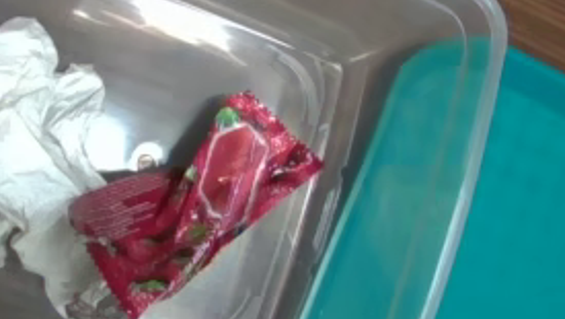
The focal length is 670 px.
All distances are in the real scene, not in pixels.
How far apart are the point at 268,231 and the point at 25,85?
14.4cm

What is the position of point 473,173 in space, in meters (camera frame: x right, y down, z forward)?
(0.068, 0.006, 0.267)

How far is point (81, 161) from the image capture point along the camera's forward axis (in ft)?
0.890

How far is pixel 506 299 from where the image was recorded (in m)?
0.400

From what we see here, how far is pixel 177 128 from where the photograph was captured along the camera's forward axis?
32.9cm

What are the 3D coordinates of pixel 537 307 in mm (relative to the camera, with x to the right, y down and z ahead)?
(140, 84, 407)

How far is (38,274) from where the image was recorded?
29.6 centimetres

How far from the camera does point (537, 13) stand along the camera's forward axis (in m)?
0.416

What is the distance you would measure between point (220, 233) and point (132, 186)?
45mm

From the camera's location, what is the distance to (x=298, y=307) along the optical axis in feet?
1.119

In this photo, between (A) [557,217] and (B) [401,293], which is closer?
(B) [401,293]

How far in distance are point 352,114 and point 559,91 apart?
12.7 centimetres

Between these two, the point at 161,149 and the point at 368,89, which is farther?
the point at 368,89

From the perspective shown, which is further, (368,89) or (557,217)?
(557,217)

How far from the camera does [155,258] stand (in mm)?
277

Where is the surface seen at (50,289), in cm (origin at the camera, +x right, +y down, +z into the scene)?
(-10.4, 5.8, 28.5)

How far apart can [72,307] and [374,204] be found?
0.490 ft

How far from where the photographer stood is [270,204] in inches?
12.54

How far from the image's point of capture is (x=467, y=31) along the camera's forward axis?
0.890 ft

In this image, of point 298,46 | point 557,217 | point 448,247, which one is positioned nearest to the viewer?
point 448,247

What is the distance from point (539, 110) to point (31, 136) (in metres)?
0.289

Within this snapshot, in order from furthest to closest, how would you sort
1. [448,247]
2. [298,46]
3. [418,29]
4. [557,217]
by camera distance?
[557,217]
[298,46]
[418,29]
[448,247]

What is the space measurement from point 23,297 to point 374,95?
204 millimetres
